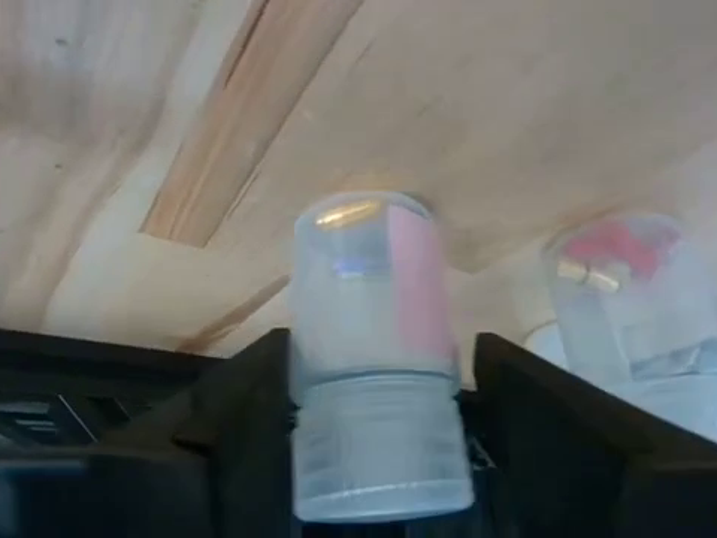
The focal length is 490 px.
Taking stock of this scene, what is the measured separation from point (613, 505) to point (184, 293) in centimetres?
12.0

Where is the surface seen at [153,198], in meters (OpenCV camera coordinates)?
(-0.045, -0.015, 0.103)

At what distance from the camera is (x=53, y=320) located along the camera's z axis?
0.154m

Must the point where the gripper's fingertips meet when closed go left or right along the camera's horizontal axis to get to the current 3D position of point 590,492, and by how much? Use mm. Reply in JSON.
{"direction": "right", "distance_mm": 25}

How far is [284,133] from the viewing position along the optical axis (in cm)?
9.0

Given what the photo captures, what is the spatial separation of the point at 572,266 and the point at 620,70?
0.054 m

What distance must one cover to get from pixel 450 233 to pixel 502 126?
1.46 inches

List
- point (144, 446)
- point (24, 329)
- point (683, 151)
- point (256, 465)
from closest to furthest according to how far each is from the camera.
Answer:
point (144, 446) → point (256, 465) → point (683, 151) → point (24, 329)

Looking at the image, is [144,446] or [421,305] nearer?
[144,446]

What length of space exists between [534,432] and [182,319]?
119 millimetres

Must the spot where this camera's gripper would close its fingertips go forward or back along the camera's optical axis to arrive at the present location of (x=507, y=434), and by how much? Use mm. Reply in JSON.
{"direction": "back", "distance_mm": 19}

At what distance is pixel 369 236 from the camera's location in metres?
0.101

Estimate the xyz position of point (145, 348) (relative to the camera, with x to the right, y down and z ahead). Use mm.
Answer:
(-81, 30, 180)

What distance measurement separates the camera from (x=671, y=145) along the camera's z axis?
10.1cm

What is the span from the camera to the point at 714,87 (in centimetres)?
8.9

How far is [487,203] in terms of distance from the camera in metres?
0.114

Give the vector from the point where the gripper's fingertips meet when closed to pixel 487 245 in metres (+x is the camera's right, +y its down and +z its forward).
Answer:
(0.028, -0.026, 0.022)

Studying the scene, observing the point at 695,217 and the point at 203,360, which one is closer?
the point at 695,217

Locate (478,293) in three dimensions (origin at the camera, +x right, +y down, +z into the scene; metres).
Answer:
(0.039, 0.008, 0.157)

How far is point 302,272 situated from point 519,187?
5.2 cm

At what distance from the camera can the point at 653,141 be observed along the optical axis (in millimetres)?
100

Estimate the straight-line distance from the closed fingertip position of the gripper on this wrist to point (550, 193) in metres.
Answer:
0.053

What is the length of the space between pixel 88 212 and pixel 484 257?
10.1 centimetres

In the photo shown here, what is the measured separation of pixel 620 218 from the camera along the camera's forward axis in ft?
0.397

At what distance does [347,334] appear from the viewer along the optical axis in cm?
9.3

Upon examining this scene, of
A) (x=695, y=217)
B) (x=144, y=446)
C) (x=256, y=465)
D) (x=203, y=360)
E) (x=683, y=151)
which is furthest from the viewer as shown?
(x=203, y=360)

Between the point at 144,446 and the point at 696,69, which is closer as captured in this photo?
the point at 144,446
